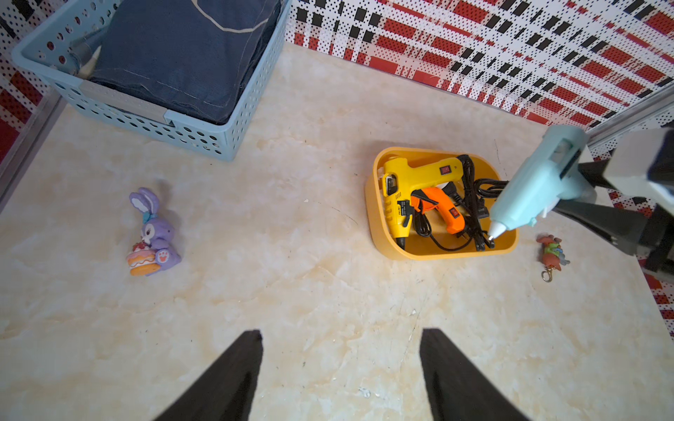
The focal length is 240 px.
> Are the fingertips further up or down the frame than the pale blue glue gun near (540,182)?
Down
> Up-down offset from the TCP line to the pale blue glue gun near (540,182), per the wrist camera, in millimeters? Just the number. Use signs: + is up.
17
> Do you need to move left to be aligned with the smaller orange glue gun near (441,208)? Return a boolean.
False
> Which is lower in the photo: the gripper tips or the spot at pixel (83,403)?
The spot at pixel (83,403)
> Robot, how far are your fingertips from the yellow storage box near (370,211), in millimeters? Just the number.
267
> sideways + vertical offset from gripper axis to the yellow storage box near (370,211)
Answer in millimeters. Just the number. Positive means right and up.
(47, -77)
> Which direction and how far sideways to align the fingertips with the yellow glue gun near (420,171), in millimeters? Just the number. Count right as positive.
113
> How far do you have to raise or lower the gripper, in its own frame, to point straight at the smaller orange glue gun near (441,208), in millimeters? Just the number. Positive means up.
-80
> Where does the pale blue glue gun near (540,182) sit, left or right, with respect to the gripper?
right
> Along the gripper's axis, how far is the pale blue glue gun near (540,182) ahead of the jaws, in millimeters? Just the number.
120
